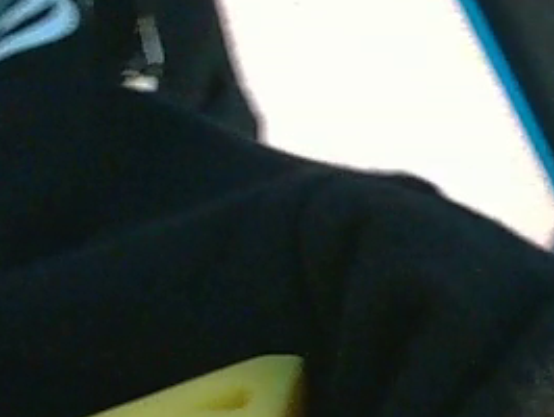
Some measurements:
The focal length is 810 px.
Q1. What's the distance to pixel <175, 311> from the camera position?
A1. Approx. 116 millimeters

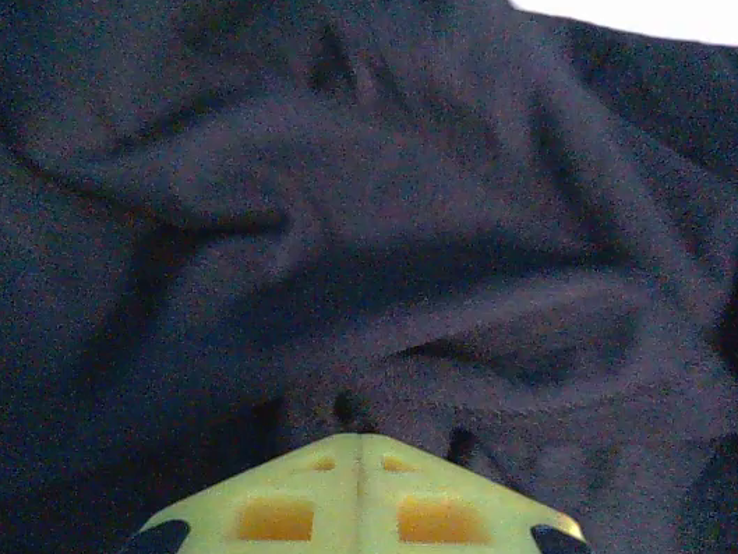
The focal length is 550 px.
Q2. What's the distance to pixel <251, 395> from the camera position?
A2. Approx. 115 millimeters

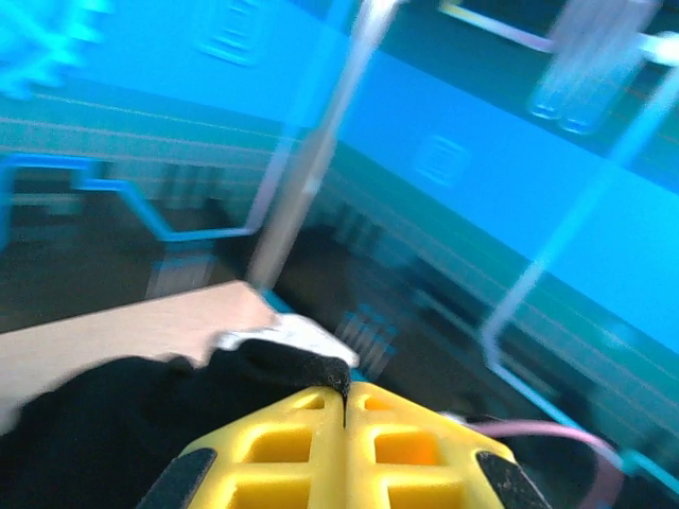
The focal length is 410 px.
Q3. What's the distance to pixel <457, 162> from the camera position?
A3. Approx. 741 millimeters

